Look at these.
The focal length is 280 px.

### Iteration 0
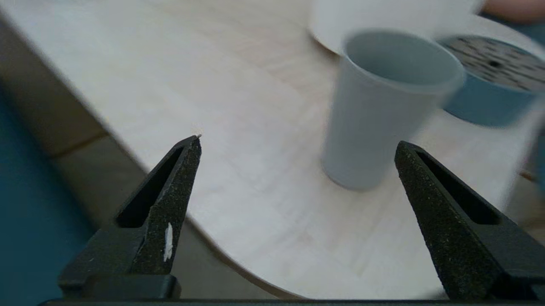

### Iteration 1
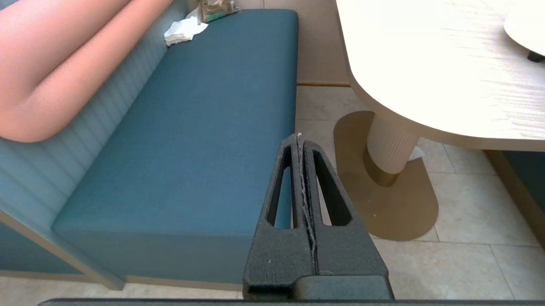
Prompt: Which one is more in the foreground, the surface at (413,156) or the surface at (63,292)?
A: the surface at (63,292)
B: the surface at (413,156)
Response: A

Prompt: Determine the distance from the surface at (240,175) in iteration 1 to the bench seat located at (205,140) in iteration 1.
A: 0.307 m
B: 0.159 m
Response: B

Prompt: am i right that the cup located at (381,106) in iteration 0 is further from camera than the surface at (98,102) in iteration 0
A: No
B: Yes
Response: A

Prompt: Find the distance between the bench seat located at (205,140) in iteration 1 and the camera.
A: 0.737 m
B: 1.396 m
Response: A

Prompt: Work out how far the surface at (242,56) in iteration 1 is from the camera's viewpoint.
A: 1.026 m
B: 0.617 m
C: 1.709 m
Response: A

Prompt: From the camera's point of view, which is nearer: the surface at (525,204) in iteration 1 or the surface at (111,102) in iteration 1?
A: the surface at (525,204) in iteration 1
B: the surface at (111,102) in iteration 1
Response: B

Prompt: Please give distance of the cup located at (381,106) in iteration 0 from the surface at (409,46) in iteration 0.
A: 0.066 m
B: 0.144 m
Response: A

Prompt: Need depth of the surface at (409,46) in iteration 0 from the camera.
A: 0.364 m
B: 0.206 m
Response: B

